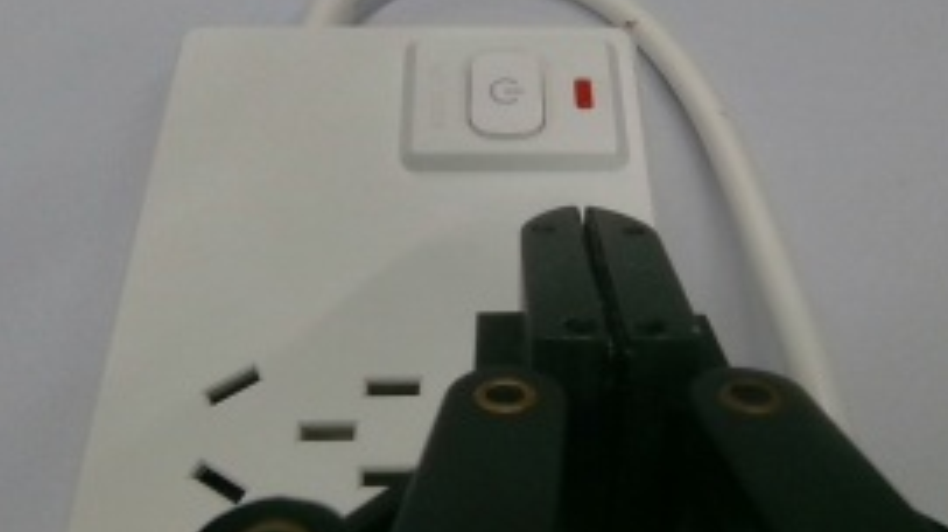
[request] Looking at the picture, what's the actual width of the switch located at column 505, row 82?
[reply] roughly 0.5 inches
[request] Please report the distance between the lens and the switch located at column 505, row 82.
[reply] Estimated at 5.3 inches.
